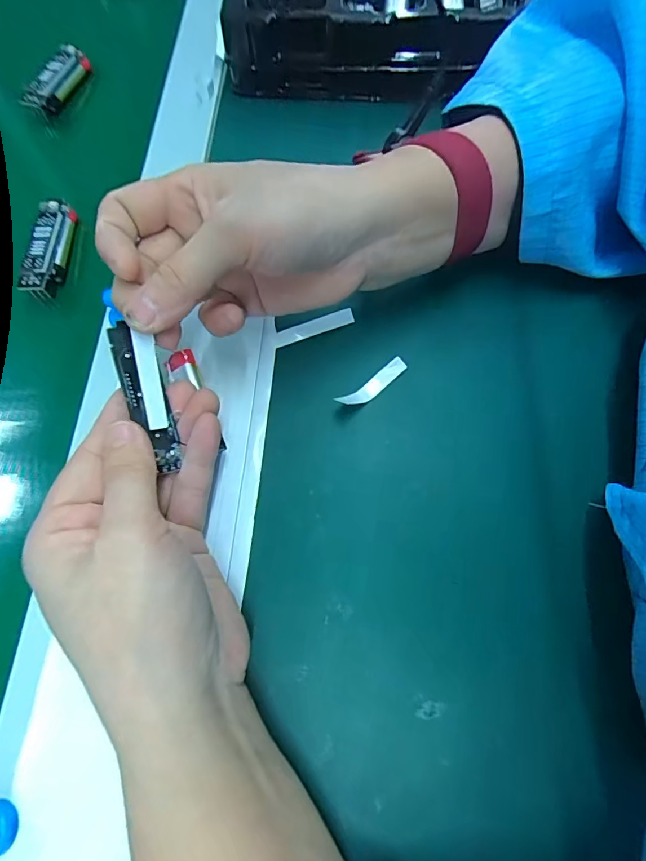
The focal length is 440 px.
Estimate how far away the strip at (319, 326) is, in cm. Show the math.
Opposite edges: (275, 341), (353, 314)
Actual span ~ 4.5 cm
Apparent span = sqrt((353 - 275)**2 + (341 - 314)**2) = 83 px
Distance from the camera = focal length * actual span / apparent span = 440 * 4.5 / 83 = 23.9 cm
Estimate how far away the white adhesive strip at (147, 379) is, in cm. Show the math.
Opposite edges: (141, 333), (159, 430)
Actual span ~ 4.1 cm
Apparent span = sqrt((159 - 141)**2 + (430 - 333)**2) = 99 px
Distance from the camera = focal length * actual span / apparent span = 440 * 4.1 / 99 = 18.2 cm
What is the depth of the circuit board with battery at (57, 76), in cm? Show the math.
Opposite edges: (81, 50), (33, 110)
Actual span ~ 5.5 cm
Apparent span = sqrt((81 - 33)**2 + (110 - 50)**2) = 77 px
Distance from the camera = focal length * actual span / apparent span = 440 * 5.5 / 77 = 31.4 cm
